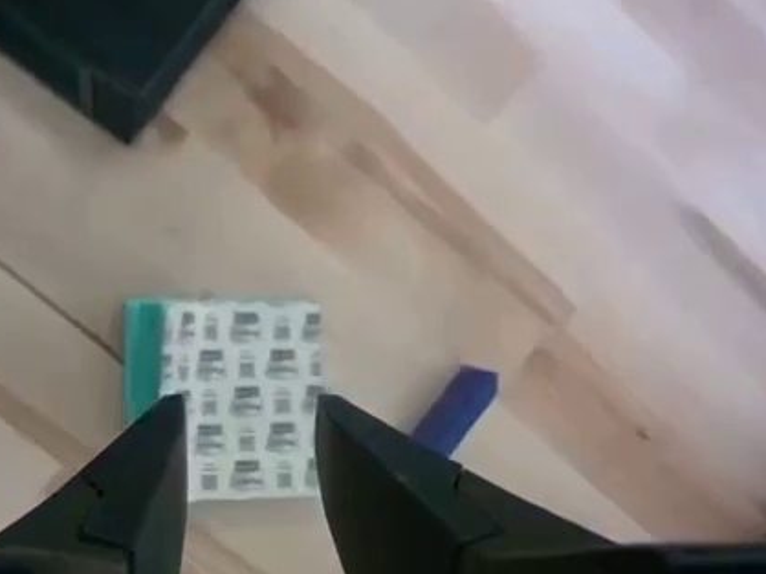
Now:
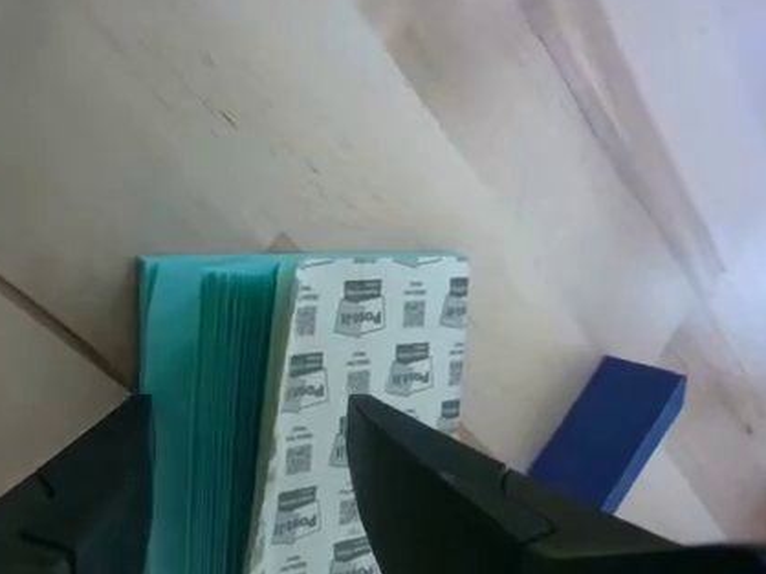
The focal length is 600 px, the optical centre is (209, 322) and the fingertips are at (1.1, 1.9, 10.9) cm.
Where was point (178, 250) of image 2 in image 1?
[150, 297]
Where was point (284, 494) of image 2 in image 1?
[201, 426]
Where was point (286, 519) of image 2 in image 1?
[204, 441]
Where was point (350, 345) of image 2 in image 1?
[240, 348]
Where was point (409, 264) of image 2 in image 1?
[277, 305]
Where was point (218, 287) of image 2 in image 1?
[157, 314]
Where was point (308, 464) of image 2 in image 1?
[215, 411]
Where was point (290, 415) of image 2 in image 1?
[202, 382]
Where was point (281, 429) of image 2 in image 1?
[197, 390]
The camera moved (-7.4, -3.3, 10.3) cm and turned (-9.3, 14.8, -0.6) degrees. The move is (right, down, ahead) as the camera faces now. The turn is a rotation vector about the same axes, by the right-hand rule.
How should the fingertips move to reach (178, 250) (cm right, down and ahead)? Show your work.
In image 1: (150, 297)
Lens distortion: small
With the camera's turn undone = (150, 297) rotated by (9.3, -14.8, 0.6) degrees = (-17, 191)
Parallax in x = -17 - 178 = -195 px
Pixels from centre = -17 - 209 = -226 px
Depth = (focal length × move right - pixels from centre × move ahead) / parallax = (600 × (-7.4) - (-226) × 10.3) / (-195) = (-4440 - (-2327.8)) / (-195) = -2112.2 / (-195) = 10.8 cm
Right of the camera = (x - centre x) × depth / focal length = (178 - 209) × 10.8 / 600 = -0.6 cm
Down from the camera = (y - centre y) × depth / focal length = (250 - 322) × 10.8 / 600 = -1.3 cm
From the fingertips = (right, down, depth) - fingertips = (-0.6, -1.3, 10.8) - (1.1, 1.9, 10.9) = (-1.7, -3.2, -0.1) cm
Between the fingers? no
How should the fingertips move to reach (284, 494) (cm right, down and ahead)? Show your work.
In image 1: (201, 426)
Lens distortion: small
With the camera's turn undone = (201, 426) rotated by (9.3, -14.8, 0.6) degrees = (42, 328)
Parallax in x = 42 - 284 = -242 px
Pixels from centre = 42 - 209 = -167 px
Depth = (focal length × move right - pixels from centre × move ahead) / parallax = (600 × (-7.4) - (-167) × 10.3) / (-242) = (-4440 - (-1720.1)) / (-242) = -2719.9 / (-242) = 11.2 cm
Right of the camera = (x - centre x) × depth / focal length = (284 - 209) × 11.2 / 600 = 1.4 cm
Down from the camera = (y - centre y) × depth / focal length = (494 - 322) × 11.2 / 600 = 3.2 cm
From the fingertips = (right, down, depth) - fingertips = (1.4, 3.2, 11.2) - (1.1, 1.9, 10.9) = (0.3, 1.3, 0.3) cm
Between the fingers? maybe
